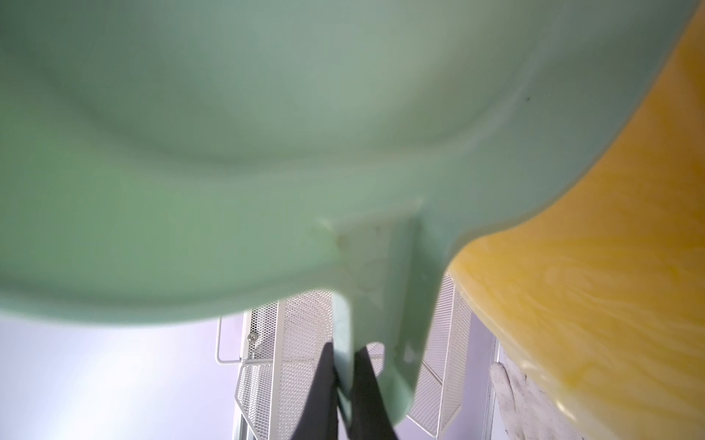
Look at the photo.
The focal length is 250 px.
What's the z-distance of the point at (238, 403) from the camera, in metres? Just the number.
0.329
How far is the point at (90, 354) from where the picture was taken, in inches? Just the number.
14.0
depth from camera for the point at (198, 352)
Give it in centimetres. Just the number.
36.8
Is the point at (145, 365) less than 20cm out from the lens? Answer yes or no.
No.
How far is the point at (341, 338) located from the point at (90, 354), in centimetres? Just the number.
48.9
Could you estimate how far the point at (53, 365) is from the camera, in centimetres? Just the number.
35.2
